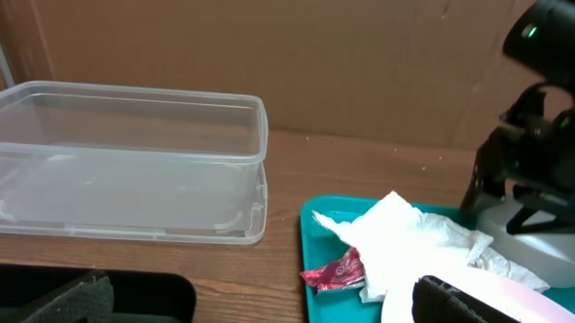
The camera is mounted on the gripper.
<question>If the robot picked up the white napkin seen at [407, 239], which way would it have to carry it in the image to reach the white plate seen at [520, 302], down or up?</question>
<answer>down</answer>
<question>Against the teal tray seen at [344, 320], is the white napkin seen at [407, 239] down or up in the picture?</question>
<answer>up</answer>
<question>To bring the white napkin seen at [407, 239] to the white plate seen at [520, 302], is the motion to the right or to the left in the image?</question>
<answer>right</answer>
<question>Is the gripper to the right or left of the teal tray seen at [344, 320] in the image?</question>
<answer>left</answer>
